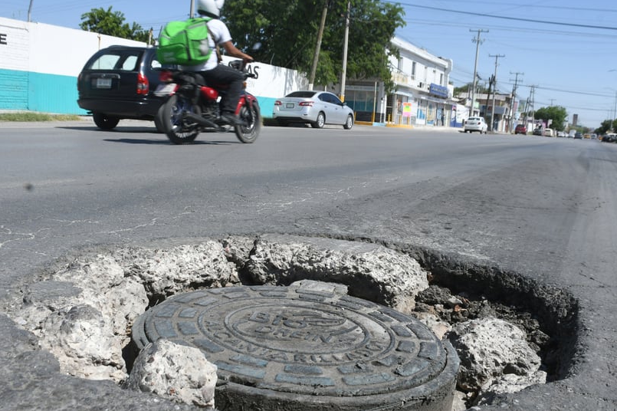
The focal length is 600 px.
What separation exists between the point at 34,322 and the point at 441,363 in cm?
139

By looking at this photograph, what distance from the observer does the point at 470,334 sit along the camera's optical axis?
7.78 feet

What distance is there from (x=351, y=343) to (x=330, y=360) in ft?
0.57

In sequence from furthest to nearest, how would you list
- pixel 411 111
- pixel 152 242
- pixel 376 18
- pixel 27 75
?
pixel 411 111
pixel 376 18
pixel 27 75
pixel 152 242

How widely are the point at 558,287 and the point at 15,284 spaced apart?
2396mm

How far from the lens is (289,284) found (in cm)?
298

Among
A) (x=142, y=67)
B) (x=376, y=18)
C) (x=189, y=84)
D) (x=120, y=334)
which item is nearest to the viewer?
(x=120, y=334)

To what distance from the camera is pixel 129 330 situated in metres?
2.44

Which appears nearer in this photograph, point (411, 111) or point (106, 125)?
point (106, 125)

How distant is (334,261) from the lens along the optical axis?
3011mm

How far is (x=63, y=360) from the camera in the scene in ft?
6.11

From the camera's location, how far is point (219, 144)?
9283mm

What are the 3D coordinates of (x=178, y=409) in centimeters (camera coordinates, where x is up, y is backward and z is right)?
(-49, -146, -32)

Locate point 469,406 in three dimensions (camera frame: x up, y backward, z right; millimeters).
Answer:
(-711, -2117, 571)

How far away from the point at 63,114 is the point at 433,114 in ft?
163

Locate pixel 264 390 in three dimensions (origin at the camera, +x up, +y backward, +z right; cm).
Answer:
(-53, -172, -13)

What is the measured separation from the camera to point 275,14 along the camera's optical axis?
124 feet

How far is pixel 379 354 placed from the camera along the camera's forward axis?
2050 millimetres

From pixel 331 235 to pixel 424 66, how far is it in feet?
188

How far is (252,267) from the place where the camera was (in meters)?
3.10

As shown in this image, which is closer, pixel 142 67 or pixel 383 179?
pixel 383 179

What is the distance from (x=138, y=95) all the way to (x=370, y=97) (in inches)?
1503

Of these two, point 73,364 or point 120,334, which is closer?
point 73,364
